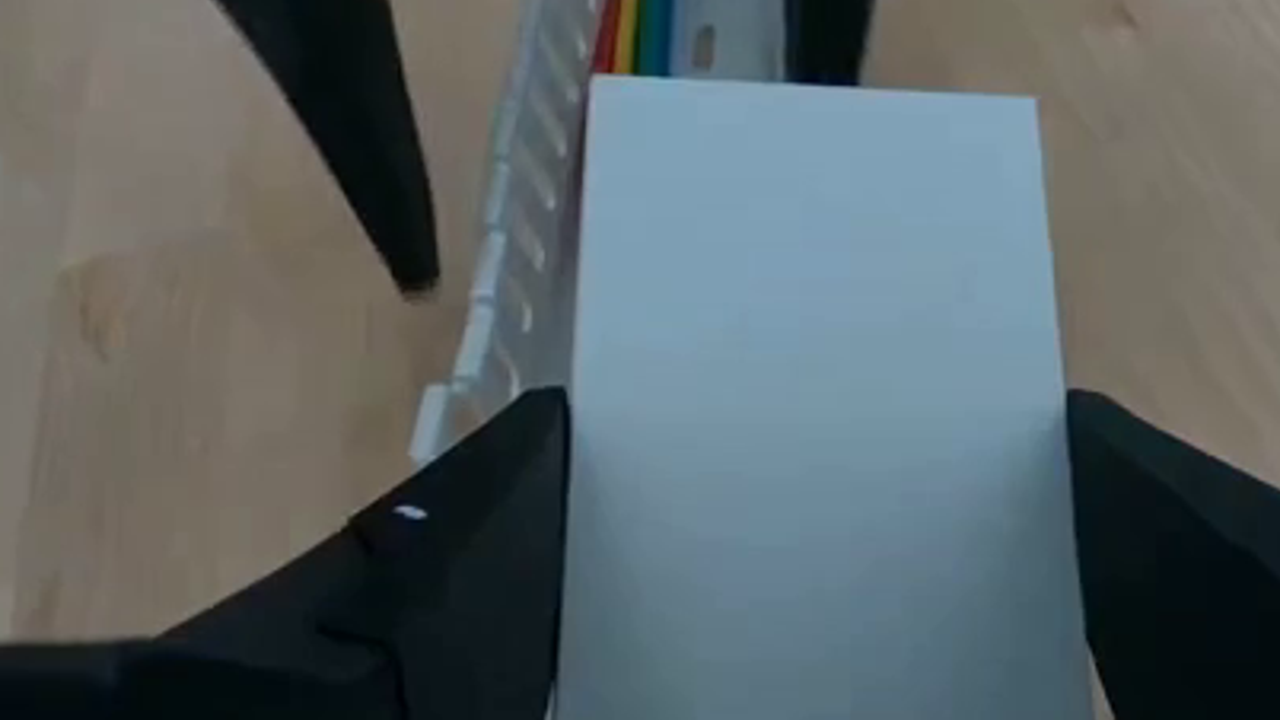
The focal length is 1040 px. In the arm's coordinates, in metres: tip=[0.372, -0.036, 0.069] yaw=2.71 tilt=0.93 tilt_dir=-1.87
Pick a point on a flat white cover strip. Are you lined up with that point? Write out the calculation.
Flat white cover strip: pixel (813, 425)
Going straight down, the gripper lands at: (805, 443)
Error right in the image ~ 0.000 m
Error up in the image ~ -0.001 m
Image right, in the arm's axes = (cos(yaw), sin(yaw)) = (cos(2.71), sin(2.71)) = (-0.908, 0.418)
Image up, in the arm's axes = (-sin(yaw), cos(yaw)) = (-0.418, -0.908)
Move = error right * image right + error up * image up = 0.000 * (-0.908, 0.418) + (-0.001) * (-0.418, -0.908) = (0.000, 0.001) m
New position = tip + move = (0.372, -0.036) + (0.000, 0.001) = (0.372, -0.035) m
Distance to move = sqrt(0.000**2 + 0.001**2) = 0.001 m
Lined up (within 0.02 m)? 0.001 < 0.02, so yes
